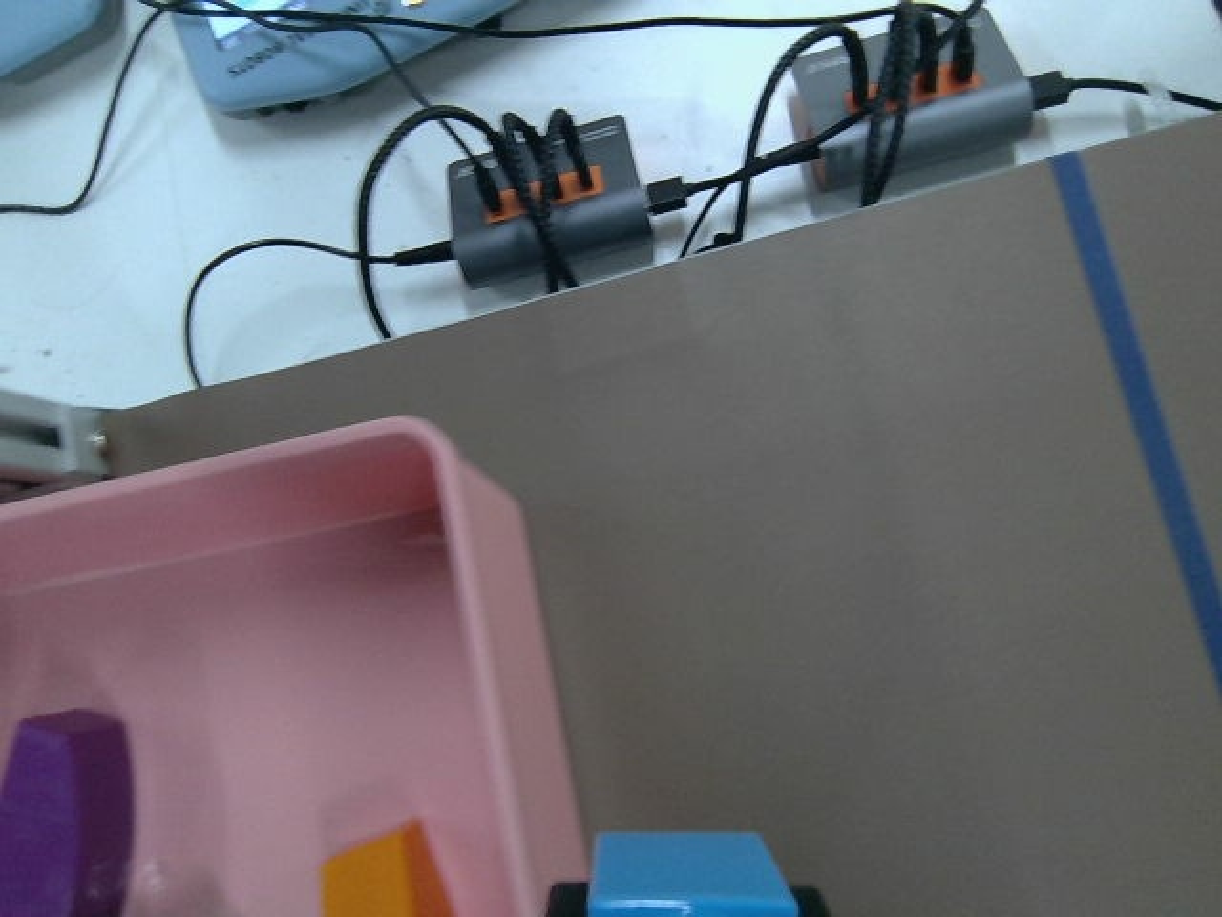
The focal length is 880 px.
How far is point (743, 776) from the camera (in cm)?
29.6
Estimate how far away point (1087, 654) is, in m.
0.286
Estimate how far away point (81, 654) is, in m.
0.338
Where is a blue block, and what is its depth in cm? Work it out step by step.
Location: (684, 874)
Edge pixels: (592, 874), (781, 874)
Size in the image = 781 - 592 = 189 px
Physical size ≈ 3.0 cm
Distance = focal length * physical size / size in the image = 880 * 3.0 / 189 = 14.0 cm
